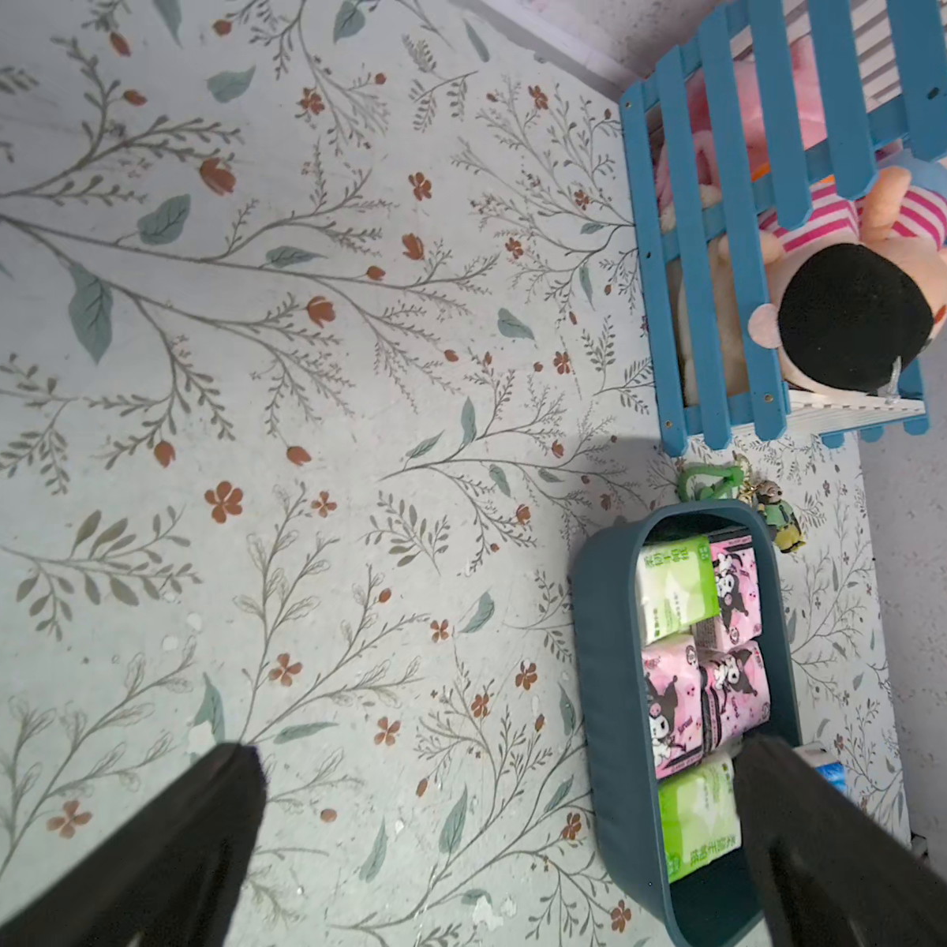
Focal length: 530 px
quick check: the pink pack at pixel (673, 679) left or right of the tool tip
right
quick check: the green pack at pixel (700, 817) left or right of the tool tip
right
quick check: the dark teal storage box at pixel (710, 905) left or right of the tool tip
right
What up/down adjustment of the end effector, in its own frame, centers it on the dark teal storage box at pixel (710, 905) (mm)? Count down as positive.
299
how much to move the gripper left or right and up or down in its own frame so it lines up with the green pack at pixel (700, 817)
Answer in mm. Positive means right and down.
(115, 237)
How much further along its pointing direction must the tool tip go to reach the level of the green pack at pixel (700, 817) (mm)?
137
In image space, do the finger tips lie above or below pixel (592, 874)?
Above.
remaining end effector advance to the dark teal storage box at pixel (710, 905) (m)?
0.122
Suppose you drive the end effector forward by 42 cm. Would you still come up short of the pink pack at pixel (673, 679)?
No.
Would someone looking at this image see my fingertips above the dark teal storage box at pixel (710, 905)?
Yes.
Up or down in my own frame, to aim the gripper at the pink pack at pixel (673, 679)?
down
